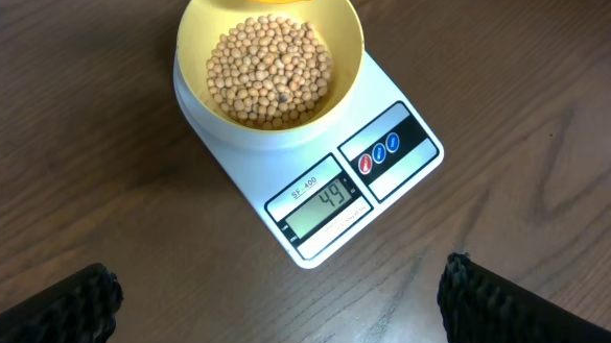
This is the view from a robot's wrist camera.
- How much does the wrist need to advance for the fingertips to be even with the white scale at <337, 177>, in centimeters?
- around 16.2 cm
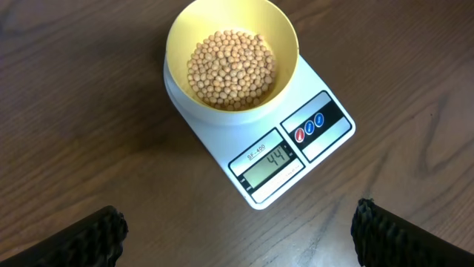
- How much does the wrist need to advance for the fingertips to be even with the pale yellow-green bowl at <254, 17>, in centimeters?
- around 20.2 cm
